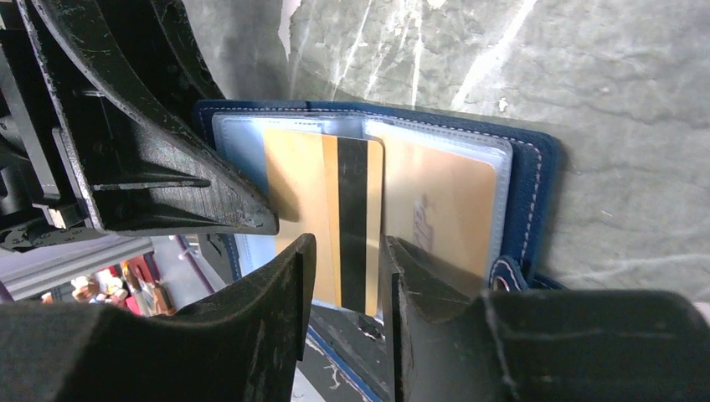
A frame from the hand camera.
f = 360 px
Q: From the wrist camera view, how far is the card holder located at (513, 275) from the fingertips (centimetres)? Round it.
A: 7 cm.
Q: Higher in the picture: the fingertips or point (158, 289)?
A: The fingertips.
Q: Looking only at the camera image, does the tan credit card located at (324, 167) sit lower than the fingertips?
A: No.
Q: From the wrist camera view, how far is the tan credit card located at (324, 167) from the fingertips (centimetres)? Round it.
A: 3 cm.
